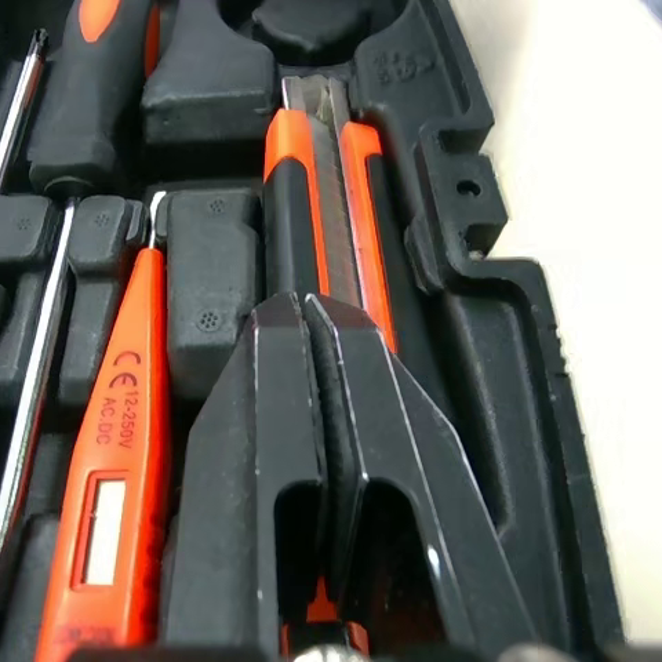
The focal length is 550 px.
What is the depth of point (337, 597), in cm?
6.4
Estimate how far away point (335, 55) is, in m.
0.163
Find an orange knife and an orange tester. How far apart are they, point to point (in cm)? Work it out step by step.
Orange knife: pixel (315, 207), depth ≈ 11.9 cm
Orange tester: pixel (115, 457), depth ≈ 9.3 cm
Offset in the image plane ≈ 6.1 cm
Depth offset = 11.9 − 9.3 = 2.6 cm
Total distance = √(offset in the image plane² + depth offset²) = √(6.1² + 2.6²) = 6.6 cm
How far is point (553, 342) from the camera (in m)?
0.096
